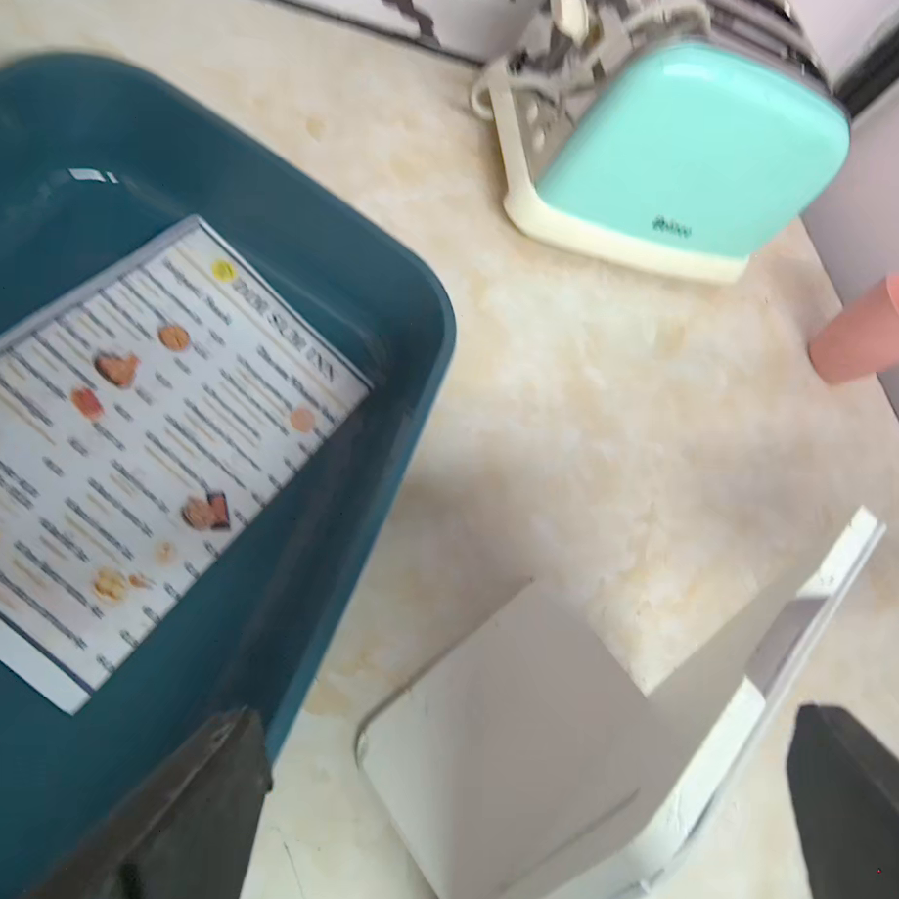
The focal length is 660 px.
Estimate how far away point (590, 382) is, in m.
0.51
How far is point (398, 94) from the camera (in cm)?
54.7
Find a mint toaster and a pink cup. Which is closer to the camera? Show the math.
Mint toaster: at (668, 119), depth: about 46.8 cm
Pink cup: at (883, 327), depth: about 63.3 cm
Depths: 46.8 < 63.3
Closer to the camera: mint toaster
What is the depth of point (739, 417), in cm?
58.4
